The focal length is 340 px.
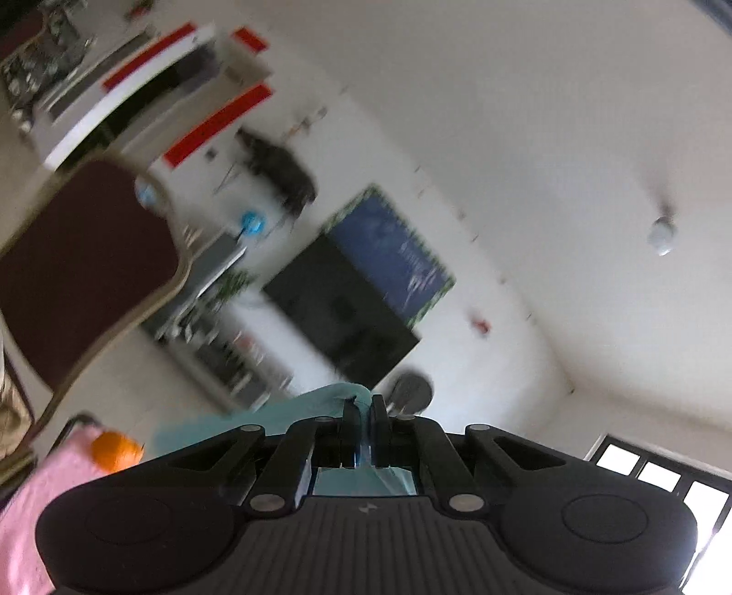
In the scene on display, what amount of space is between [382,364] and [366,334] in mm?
281

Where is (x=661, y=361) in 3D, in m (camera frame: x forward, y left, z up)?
(1.940, -2.292, -0.290)

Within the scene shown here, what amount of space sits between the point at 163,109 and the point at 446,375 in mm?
3784

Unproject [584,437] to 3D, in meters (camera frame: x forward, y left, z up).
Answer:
(2.838, -2.184, -1.148)

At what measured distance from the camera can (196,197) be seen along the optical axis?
2271 mm

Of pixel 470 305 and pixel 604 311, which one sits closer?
pixel 604 311

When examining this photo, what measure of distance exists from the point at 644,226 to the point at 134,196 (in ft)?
7.43

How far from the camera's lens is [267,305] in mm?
2495

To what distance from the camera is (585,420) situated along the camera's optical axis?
9.735 feet

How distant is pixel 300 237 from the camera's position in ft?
8.29

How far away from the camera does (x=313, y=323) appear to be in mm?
2583

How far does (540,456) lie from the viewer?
0.248ft

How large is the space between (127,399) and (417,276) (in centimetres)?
228.3

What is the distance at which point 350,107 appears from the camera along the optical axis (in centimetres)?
253.9

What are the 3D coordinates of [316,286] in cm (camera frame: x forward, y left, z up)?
(257.1, 40.7, 29.0)

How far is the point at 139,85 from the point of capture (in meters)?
2.11

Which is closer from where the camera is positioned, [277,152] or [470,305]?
[277,152]

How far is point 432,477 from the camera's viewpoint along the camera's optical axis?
2.70 inches

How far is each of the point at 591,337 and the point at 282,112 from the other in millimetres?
3284

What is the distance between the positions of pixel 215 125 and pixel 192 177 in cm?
51.8
